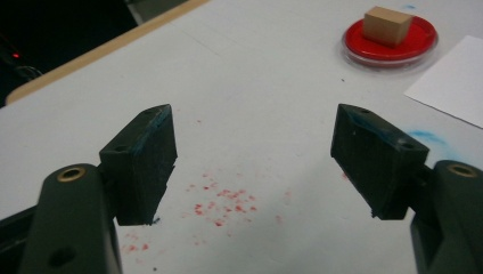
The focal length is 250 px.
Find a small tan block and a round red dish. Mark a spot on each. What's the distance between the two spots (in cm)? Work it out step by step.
Small tan block: at (386, 25), depth ≈ 21.2 cm
Round red dish: at (419, 41), depth ≈ 21.9 cm
Difference in the image plane ≈ 3.5 cm
Depth difference = 21.9 - 21.2 = 0.7 cm
Straight-line distance = √(difference in the image plane² + depth difference²) = √(3.5² + 0.7²) = 3.6 cm
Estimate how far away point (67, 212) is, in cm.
5.7
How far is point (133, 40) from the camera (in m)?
0.383
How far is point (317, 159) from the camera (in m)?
0.182
